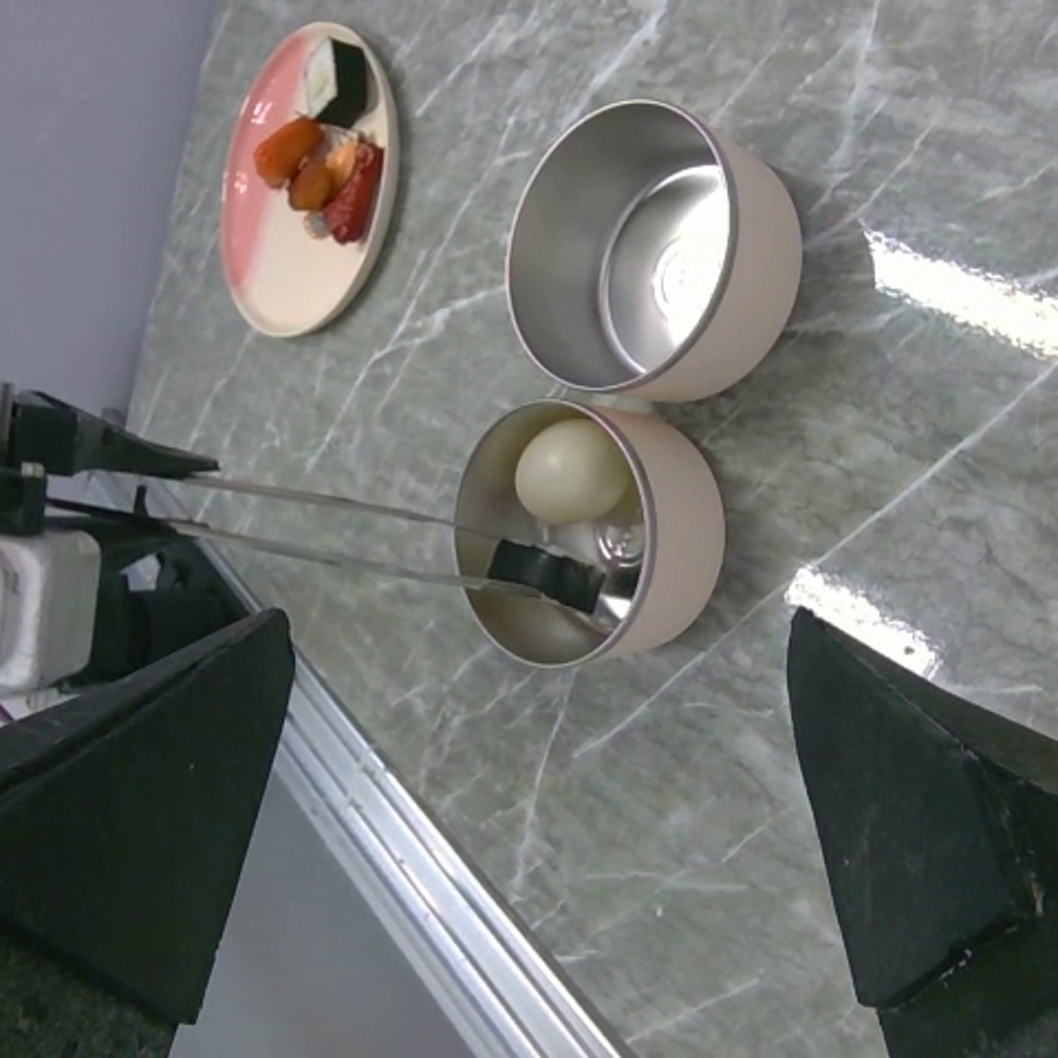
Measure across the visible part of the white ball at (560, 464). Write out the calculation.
True span ≈ 4.8 cm
Edges: (533, 438), (607, 511)
Span in the image = √((607 - 533)² + (511 - 438)²) = 104 px
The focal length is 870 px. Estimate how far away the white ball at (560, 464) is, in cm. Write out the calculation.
Distance = focal length × true span / span in the image = 870 × 4.8 / 104 = 40.2 cm
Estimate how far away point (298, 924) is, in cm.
62.2
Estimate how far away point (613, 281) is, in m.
0.42
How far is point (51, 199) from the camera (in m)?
0.72
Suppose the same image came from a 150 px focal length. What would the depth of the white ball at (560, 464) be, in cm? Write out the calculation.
Distance = focal length × true span / span in the image = 150 × 4.8 / 104 = 6.9 cm
